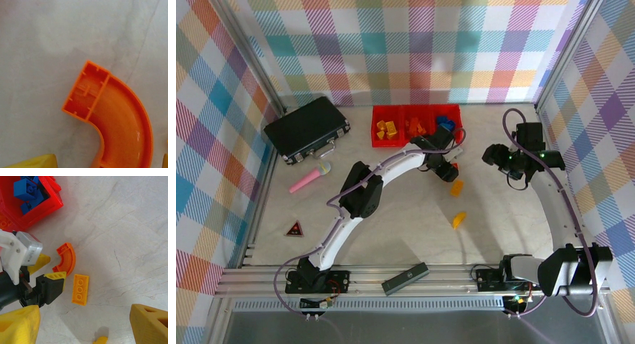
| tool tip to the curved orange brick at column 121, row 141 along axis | 14 mm |
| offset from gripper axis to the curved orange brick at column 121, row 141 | 7 mm to the right, 3 mm up |
